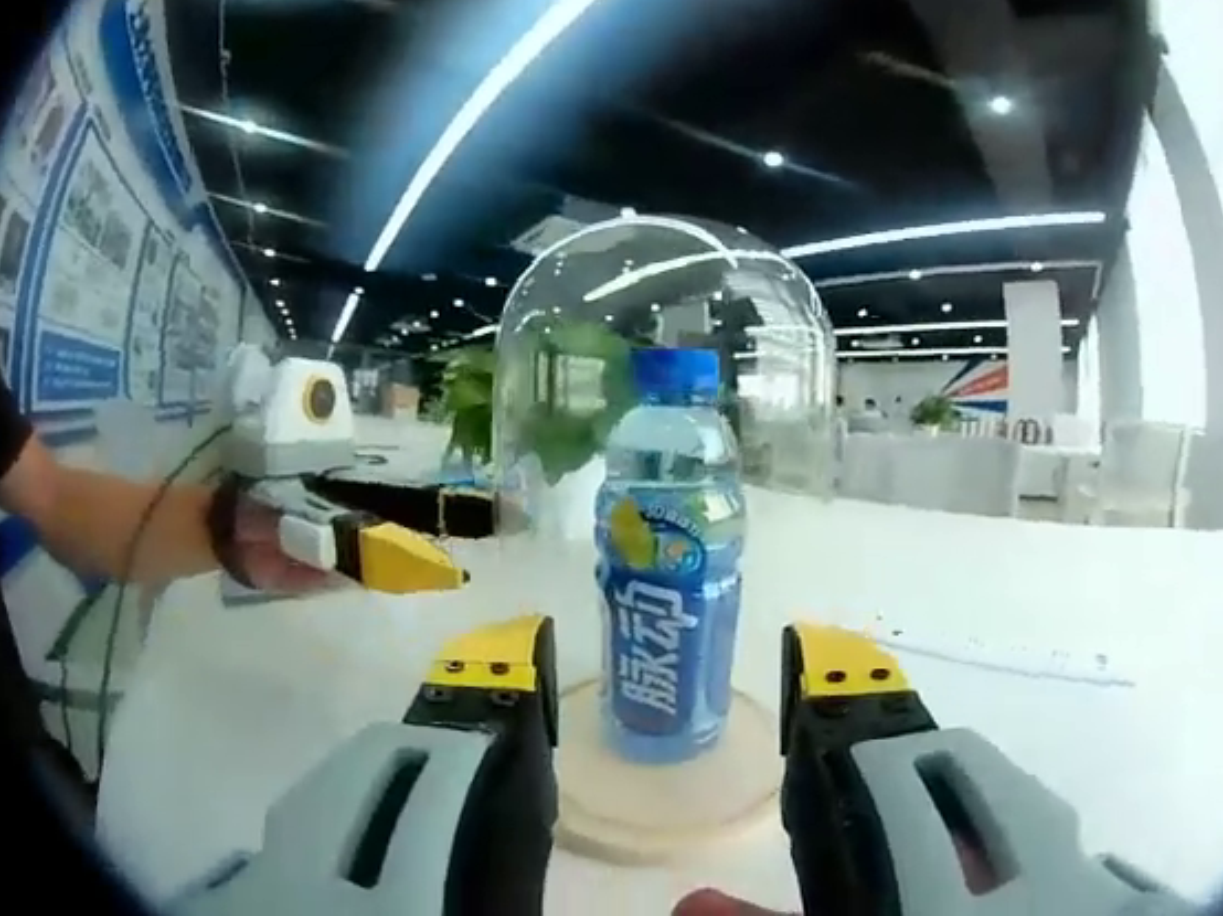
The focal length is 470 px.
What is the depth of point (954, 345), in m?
4.804
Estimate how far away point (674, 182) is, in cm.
346.1
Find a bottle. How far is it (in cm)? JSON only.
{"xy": [674, 491], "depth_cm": 18.9}
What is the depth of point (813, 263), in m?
4.565
